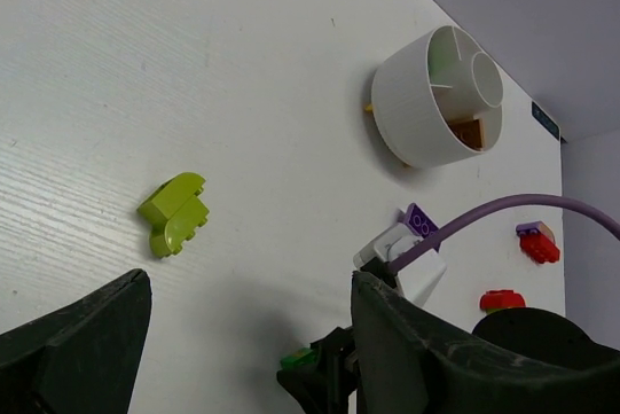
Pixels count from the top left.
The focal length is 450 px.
Input: From the red lego located at column 538, row 245, in which camera directions and by how much does the green lego located at column 173, row 209 lie? Left/right, up/down, forward/back please.
Output: left 49.1 cm / up 4.0 cm / back 35.0 cm
Input: Looking at the gripper camera image, is the green lego located at column 173, row 209 wider than 3 cm? Yes or no?
Output: yes
